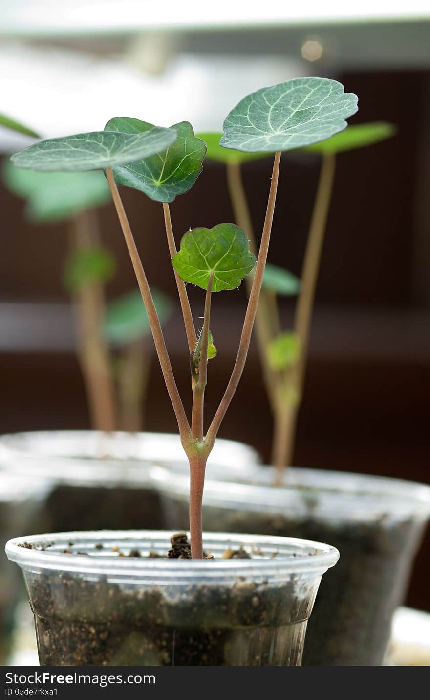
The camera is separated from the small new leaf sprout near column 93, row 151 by 313 mm.
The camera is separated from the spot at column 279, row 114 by 326 mm.
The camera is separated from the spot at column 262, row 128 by 323 mm.
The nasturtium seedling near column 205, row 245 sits 325 mm from the camera.
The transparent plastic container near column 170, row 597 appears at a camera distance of 314 mm.
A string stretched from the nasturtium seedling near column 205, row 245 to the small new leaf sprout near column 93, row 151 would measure 40 mm.
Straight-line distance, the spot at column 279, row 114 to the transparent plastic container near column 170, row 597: 136 mm.
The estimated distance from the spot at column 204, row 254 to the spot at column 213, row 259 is 3 mm.
